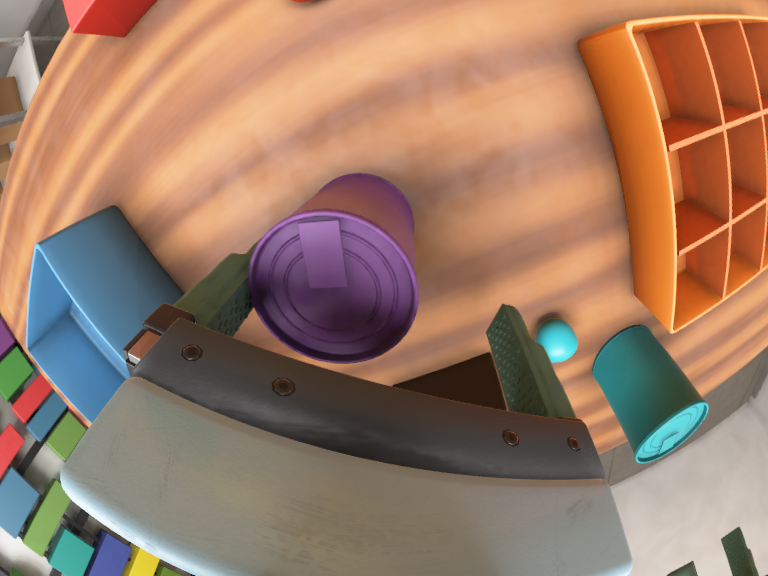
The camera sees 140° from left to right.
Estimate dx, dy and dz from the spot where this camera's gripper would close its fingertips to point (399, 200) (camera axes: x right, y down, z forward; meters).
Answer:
(0.003, -0.042, -0.003)

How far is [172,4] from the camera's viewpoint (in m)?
0.106

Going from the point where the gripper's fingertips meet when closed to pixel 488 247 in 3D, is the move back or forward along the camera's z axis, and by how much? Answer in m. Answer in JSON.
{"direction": "forward", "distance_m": 0.024}

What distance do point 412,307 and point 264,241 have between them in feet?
0.180

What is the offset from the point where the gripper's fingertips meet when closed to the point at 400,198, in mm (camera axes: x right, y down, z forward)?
(4, -45, 2)

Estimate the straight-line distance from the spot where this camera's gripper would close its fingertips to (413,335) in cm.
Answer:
6.9

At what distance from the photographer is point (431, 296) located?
0.196 meters

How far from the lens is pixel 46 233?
0.191 metres

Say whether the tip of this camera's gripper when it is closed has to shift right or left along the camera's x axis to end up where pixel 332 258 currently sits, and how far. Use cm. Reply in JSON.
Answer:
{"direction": "left", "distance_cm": 2.1}

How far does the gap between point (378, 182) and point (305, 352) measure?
3.50 inches

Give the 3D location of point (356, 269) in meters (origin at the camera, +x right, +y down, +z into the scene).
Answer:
(-0.009, -0.006, 0.105)

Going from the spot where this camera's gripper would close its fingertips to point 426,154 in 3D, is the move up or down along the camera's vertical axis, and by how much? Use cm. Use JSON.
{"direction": "up", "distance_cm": 7.0}

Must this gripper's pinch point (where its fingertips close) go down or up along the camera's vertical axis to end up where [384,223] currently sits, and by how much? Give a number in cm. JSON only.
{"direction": "up", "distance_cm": 2.1}

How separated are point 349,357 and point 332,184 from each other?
0.267ft

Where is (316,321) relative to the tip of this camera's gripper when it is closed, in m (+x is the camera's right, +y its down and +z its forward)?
(-0.030, 0.013, -0.036)

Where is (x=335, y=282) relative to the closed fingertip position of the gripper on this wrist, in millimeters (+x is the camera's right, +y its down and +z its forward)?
(-21, -1, -47)

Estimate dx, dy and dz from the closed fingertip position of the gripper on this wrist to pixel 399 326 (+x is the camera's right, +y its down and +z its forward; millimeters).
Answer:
(1, 15, -37)

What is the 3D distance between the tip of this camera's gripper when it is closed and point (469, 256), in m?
0.057

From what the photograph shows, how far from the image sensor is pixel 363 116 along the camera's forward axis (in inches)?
5.76

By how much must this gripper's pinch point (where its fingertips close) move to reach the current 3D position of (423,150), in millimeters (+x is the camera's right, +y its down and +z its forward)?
(16, -72, 1)
